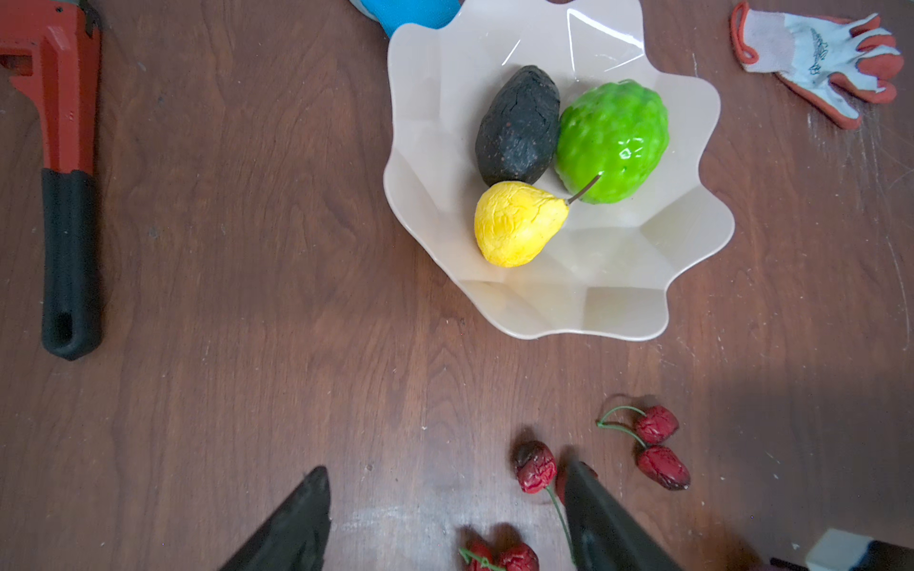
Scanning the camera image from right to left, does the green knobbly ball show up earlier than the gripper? Yes
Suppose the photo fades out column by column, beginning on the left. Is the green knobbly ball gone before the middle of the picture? No
